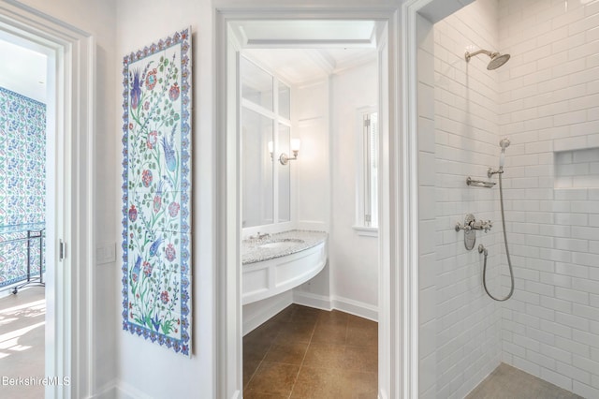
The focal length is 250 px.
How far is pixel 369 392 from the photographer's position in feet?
5.62

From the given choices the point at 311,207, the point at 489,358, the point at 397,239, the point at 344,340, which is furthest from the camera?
the point at 311,207

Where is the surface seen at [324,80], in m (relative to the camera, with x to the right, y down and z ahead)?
(0.30, -1.45, 3.07)

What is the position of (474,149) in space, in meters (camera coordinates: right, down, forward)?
(1.17, -0.34, 1.69)

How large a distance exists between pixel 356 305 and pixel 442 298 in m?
1.55

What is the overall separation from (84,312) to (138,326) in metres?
0.31

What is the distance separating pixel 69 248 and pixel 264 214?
1.66 metres

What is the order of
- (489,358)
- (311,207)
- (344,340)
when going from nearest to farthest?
(489,358)
(344,340)
(311,207)

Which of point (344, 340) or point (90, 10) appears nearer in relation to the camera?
point (90, 10)

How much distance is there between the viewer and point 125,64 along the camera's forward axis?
4.99 feet

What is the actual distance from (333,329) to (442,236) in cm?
163

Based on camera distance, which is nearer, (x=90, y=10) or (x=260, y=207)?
(x=90, y=10)

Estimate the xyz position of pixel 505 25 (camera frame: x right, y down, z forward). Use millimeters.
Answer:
(1581, -1330, 1931)

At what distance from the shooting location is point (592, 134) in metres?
1.59

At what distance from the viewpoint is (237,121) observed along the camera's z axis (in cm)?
140

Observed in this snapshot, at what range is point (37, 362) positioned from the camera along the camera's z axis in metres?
2.06

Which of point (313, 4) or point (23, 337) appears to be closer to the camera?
point (313, 4)

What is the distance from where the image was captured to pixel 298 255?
2.15 metres

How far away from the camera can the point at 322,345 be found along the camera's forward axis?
7.45 ft

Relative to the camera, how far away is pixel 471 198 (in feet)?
5.46

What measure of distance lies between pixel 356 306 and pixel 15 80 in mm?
5251

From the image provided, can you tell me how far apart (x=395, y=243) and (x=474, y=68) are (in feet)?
4.55

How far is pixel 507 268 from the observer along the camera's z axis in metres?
1.92
